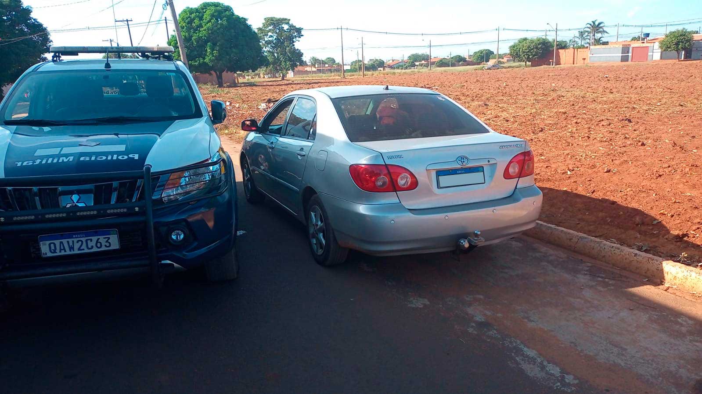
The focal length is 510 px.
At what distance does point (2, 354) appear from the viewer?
10.5 ft

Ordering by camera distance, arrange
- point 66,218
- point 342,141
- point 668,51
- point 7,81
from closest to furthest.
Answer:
1. point 66,218
2. point 342,141
3. point 7,81
4. point 668,51

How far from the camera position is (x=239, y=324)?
3.55 m

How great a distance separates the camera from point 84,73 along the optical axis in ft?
15.8

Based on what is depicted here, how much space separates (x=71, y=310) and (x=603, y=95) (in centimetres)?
1752

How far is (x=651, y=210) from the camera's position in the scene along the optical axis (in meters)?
5.30

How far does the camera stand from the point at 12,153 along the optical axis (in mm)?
3338

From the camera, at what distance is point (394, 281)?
427cm

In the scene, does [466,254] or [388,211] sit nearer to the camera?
[388,211]

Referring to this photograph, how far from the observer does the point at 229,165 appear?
4160 mm

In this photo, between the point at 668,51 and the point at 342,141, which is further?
the point at 668,51

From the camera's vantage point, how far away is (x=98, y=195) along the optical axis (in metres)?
3.15

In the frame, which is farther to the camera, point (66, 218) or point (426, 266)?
point (426, 266)

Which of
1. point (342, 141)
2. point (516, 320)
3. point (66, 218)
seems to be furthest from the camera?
point (342, 141)

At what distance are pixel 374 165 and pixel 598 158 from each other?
16.8ft

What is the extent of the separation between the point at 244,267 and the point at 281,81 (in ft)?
200

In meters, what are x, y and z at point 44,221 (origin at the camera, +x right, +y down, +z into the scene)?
(-1.80, 0.14, 3.00)

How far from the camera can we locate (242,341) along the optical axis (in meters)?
3.31

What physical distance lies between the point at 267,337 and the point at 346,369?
25.5 inches

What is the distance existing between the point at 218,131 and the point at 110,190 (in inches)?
519

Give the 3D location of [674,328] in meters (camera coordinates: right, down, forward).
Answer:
(2.14, 0.87, 3.39)

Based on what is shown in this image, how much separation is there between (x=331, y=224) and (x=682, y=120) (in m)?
9.55

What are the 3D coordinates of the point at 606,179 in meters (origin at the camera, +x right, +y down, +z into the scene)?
(3.21, -0.23, 6.44)
